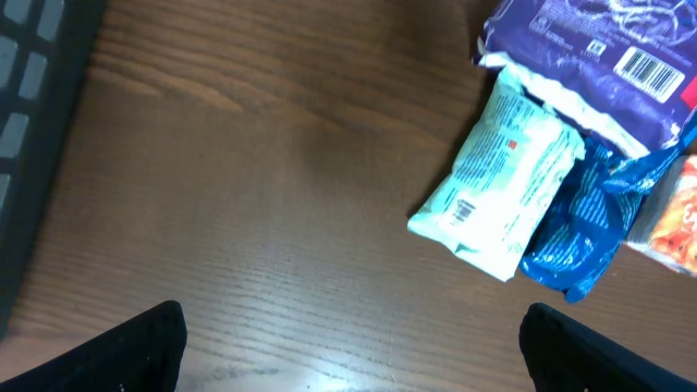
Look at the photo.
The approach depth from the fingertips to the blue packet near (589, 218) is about five inches.
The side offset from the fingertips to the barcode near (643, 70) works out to seven inches to the right.
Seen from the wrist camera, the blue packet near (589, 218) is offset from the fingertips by six inches to the right.
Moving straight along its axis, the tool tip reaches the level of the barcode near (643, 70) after six inches.
